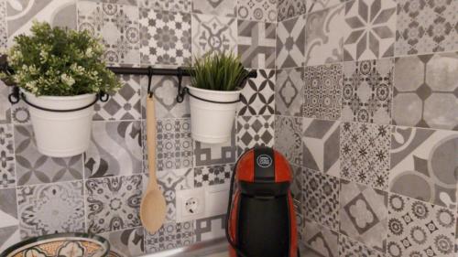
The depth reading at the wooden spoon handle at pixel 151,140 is 1188 mm.
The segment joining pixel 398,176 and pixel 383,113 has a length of 137 mm.
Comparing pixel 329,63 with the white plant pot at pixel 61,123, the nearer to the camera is the white plant pot at pixel 61,123.
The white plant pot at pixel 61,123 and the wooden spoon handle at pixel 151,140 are 220 mm apart.
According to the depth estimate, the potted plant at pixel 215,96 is 1183 mm from the camera.
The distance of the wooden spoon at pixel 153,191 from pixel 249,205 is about 232 mm.
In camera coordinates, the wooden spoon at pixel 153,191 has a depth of 1228 mm.
